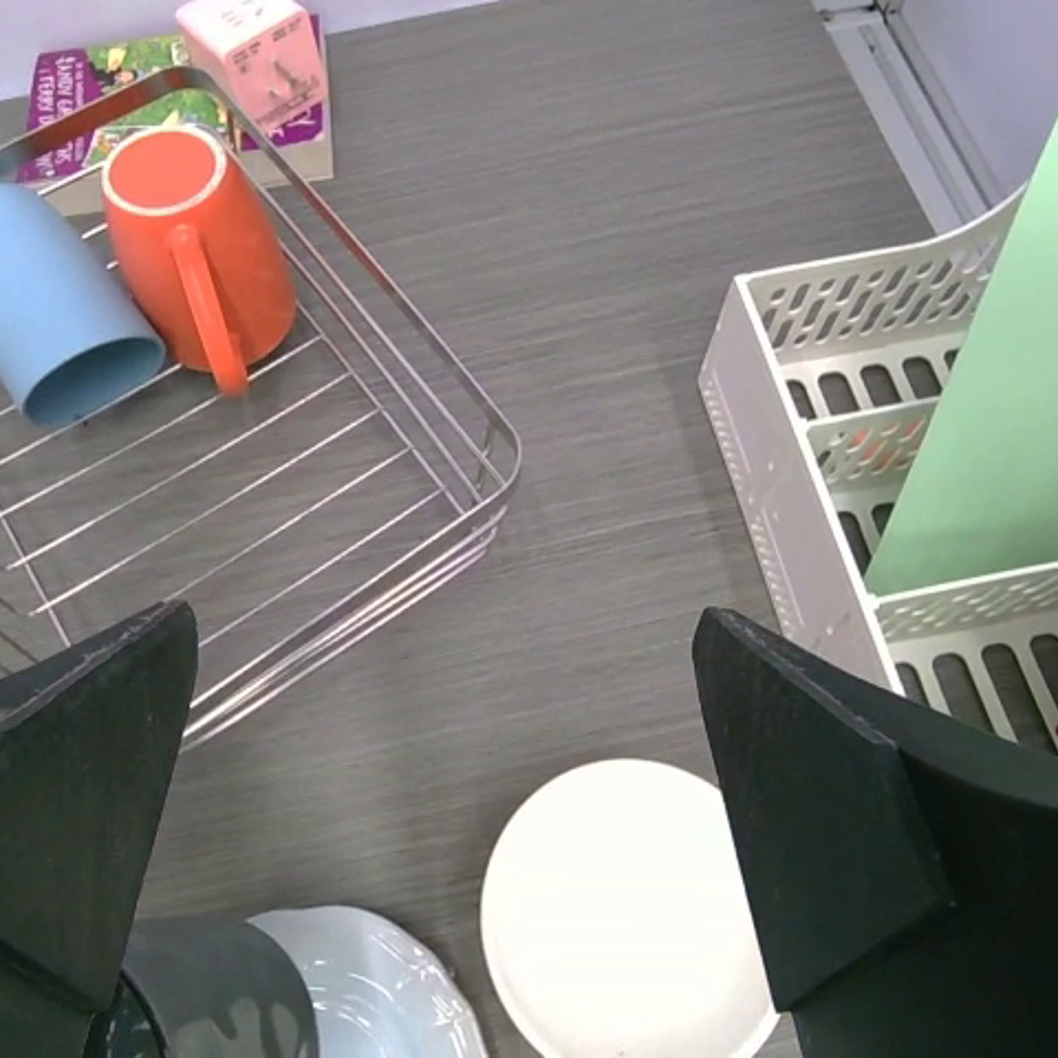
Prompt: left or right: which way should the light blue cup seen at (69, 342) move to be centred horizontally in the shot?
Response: right

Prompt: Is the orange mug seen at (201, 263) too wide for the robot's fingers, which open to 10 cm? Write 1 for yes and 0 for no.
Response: 0

